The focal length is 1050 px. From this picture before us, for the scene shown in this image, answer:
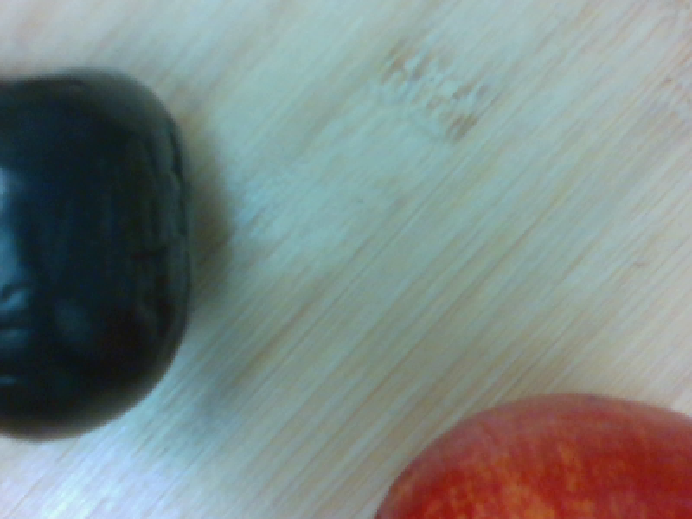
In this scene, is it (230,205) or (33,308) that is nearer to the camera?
(33,308)

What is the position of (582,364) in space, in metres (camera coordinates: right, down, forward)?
(0.043, 0.019, 0.195)

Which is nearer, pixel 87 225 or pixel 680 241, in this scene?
pixel 87 225

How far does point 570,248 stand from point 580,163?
0.016 meters

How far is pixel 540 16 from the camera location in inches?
7.45

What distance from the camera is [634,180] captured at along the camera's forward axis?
0.192 m

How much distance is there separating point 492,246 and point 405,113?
0.029 metres

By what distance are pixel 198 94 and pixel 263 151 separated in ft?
0.052

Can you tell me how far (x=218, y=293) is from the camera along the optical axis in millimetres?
192

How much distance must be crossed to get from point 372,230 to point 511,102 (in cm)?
3.4

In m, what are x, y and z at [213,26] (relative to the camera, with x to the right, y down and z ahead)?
(-0.024, -0.042, 0.188)

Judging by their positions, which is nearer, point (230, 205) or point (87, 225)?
point (87, 225)

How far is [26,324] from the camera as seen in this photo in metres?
0.144

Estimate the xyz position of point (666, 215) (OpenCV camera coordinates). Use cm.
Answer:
(5.8, -0.8, 19.3)

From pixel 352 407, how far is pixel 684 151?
0.250 ft

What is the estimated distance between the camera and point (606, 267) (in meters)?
0.193

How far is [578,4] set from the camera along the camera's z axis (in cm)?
18.9

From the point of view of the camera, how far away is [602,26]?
0.190 meters

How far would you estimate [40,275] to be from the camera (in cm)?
14.4

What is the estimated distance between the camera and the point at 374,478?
0.641 ft
